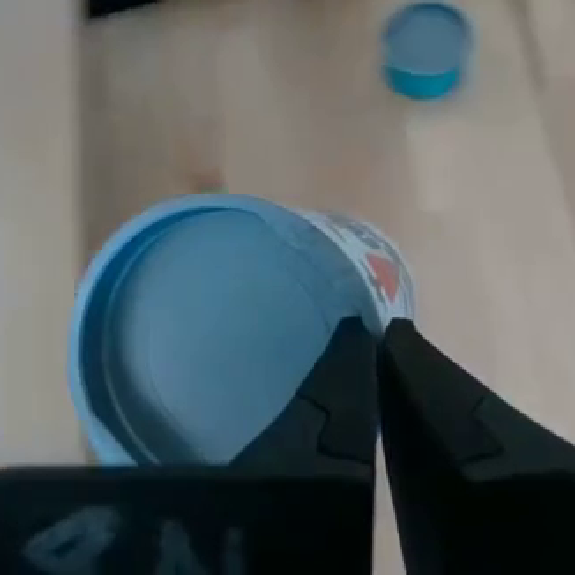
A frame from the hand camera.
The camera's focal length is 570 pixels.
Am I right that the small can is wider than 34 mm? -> Yep.
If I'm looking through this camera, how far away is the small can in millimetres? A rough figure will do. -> Roughly 406 mm.
